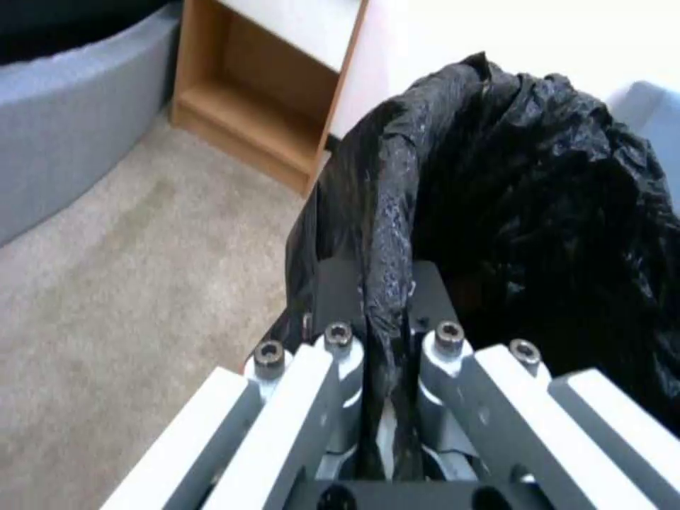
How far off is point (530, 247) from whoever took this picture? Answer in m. 0.222 meters
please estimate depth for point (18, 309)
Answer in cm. 47.6 centimeters
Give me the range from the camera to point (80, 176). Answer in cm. 62.2 centimeters
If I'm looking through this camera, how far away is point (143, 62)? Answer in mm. 732 millimeters
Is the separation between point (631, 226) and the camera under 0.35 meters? yes
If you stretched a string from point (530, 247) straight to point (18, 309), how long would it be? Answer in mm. 626 millimeters
